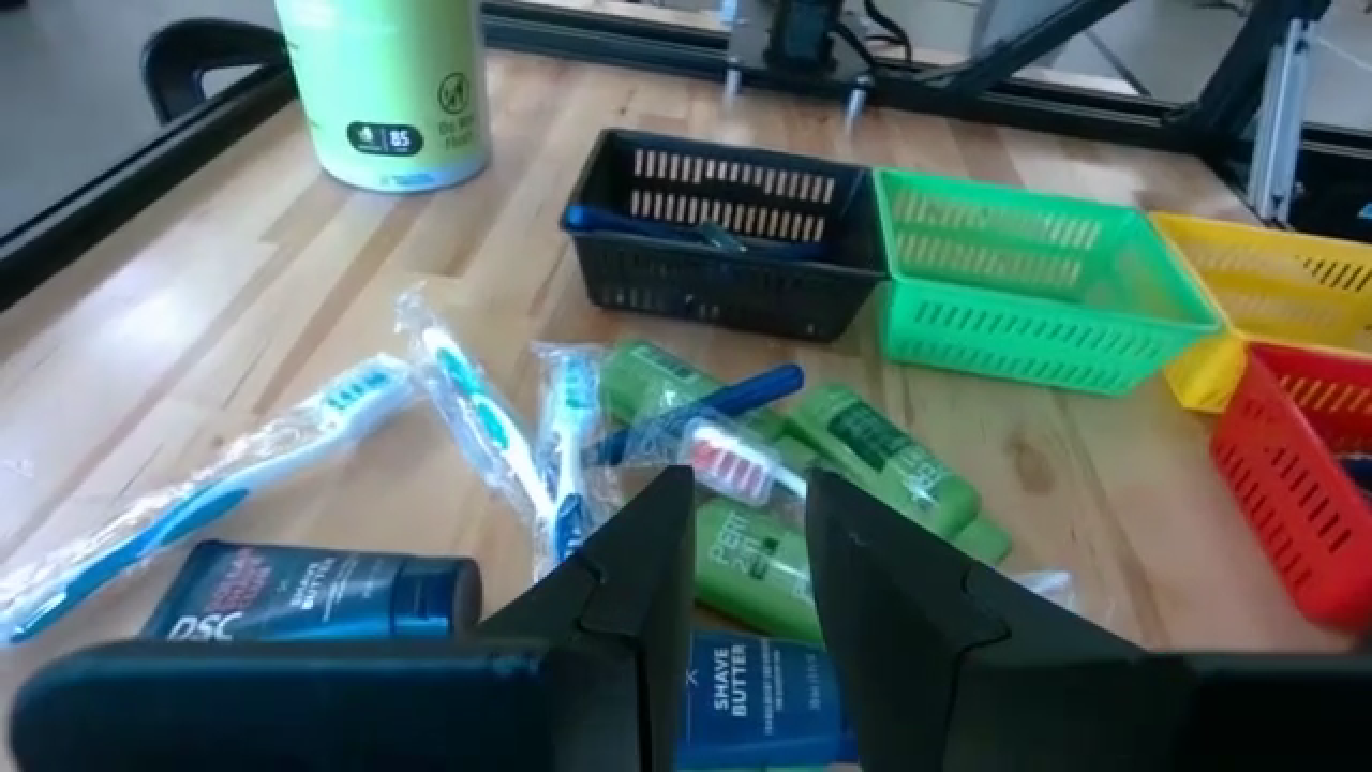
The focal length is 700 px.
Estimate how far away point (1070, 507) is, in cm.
29.8
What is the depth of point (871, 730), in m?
0.080
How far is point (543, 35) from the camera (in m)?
0.606
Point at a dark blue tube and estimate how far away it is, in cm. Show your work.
Pixel: (322, 597)
Opposite edges: (168, 590), (481, 590)
Size in the image = 481 - 168 = 313 px
Real size ~ 10.1 cm
Depth = focal length * real size / size in the image = 700 * 10.1 / 313 = 22.6 cm
